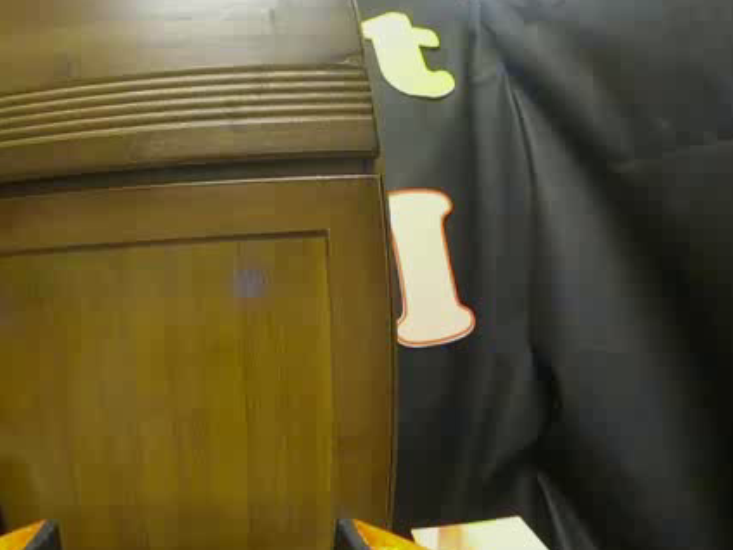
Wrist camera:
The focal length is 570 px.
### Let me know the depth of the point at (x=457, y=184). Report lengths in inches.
42.8

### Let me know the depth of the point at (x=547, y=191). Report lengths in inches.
41.1

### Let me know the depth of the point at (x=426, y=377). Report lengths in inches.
40.6

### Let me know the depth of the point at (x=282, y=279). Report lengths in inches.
10.9

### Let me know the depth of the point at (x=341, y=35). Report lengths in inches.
11.6

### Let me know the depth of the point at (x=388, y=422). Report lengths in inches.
11.5

